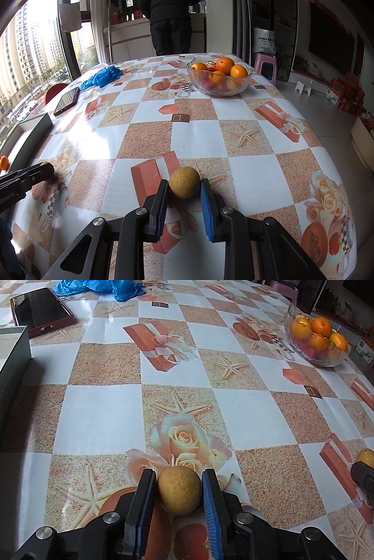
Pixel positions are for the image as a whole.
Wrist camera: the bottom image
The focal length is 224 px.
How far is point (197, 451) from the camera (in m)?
0.152
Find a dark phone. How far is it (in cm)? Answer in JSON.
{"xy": [41, 310], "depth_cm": 23.2}
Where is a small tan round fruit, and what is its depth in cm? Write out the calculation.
Position in the image: (179, 490)
Edges: (160, 493), (201, 487)
Size in the image = √((201 − 160)² + (493 − 487)²) = 41 px
Actual size ≈ 2.0 cm
Distance from the camera = focal length × actual size ÷ size in the image = 224 × 2.0 ÷ 41 = 10.9 cm
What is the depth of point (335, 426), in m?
0.206
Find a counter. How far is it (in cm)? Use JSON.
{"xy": [104, 403], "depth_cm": 16.4}
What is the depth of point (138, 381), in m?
0.186
